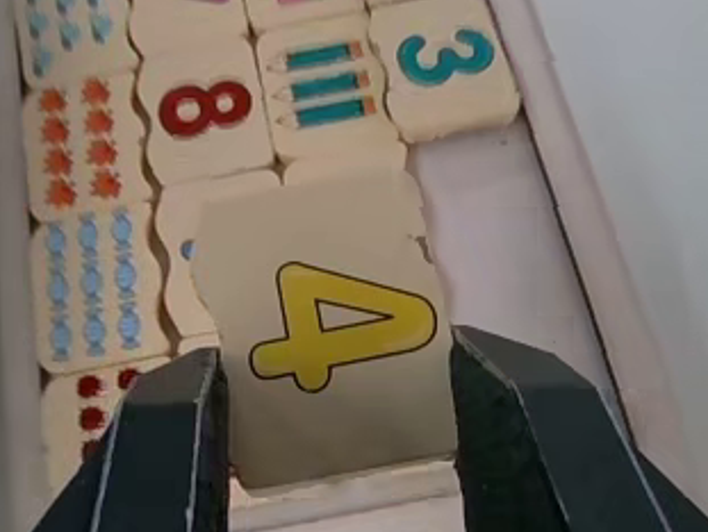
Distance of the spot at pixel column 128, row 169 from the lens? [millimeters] 198 mm.
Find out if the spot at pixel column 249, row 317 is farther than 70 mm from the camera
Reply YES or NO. YES.
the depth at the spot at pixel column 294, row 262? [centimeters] 10.4 cm.
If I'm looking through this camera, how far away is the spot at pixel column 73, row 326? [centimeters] 18.3 cm.
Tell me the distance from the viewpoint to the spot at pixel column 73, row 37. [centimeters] 21.3 cm.
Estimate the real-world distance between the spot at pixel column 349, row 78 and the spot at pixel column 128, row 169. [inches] 2.1 in.
